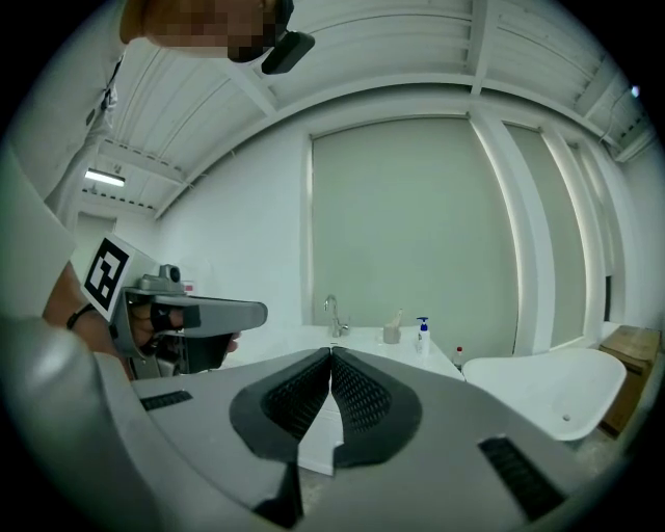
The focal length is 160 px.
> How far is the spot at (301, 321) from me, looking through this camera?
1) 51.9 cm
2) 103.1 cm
2) 103.1 cm
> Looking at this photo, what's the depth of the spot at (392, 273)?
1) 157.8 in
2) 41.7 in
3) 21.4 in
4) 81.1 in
2) 41.7 in
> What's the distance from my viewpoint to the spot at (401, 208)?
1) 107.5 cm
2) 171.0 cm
1) 107.5 cm
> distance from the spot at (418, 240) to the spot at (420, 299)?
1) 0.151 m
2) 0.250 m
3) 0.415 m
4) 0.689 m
3) 0.415 m
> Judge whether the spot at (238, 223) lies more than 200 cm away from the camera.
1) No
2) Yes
1) No
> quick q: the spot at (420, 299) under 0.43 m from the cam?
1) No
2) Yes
1) No
